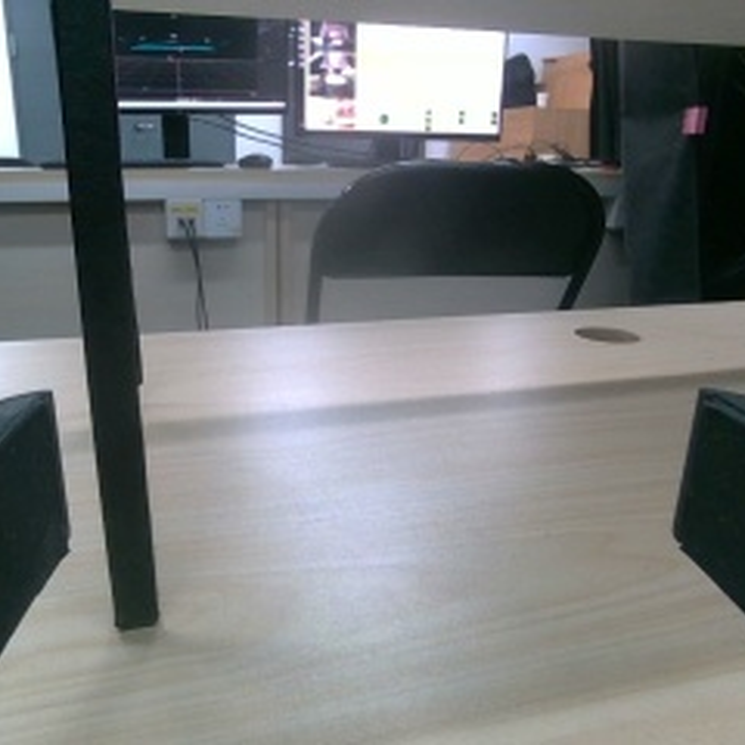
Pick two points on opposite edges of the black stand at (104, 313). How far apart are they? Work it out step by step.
Real size ≈ 1.3 cm
Edge pixels: (83, 316), (135, 311)
Size in the image = √((135 - 83)² + (316 - 311)²) = 52 px
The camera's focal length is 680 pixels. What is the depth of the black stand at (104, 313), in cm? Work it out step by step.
Distance = focal length × real size / size in the image = 680 × 1.3 / 52 = 17.0 cm
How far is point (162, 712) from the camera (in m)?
0.172
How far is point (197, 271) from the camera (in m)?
1.543
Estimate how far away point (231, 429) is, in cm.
34.8
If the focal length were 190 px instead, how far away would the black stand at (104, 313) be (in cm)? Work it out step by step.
Distance = focal length × real size / size in the image = 190 × 1.3 / 52 = 4.8 cm
